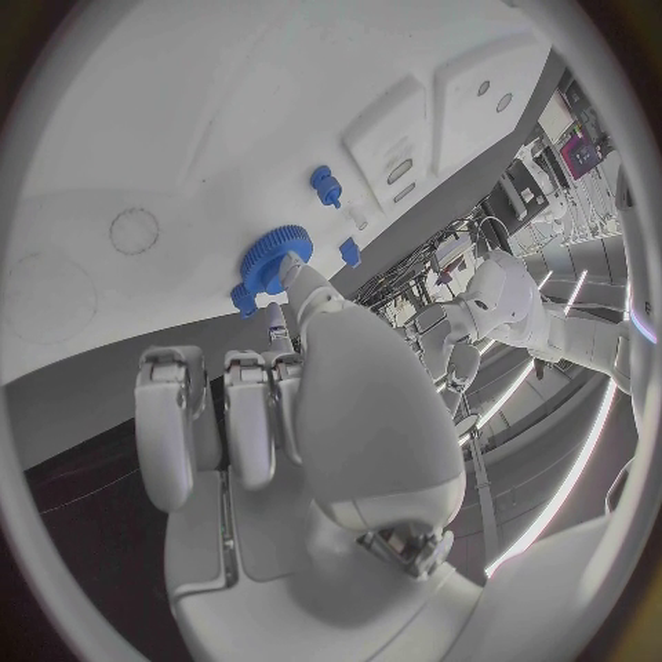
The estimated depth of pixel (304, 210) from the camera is 118 millimeters.
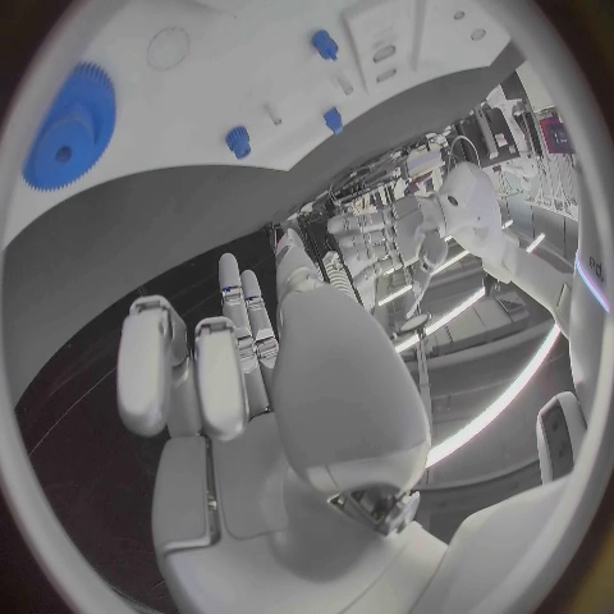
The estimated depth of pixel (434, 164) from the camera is 579 millimeters.
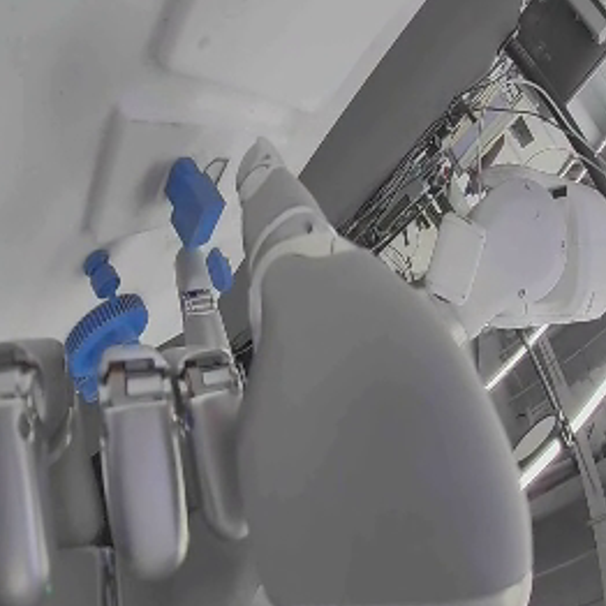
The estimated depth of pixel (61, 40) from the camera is 56 millimeters.
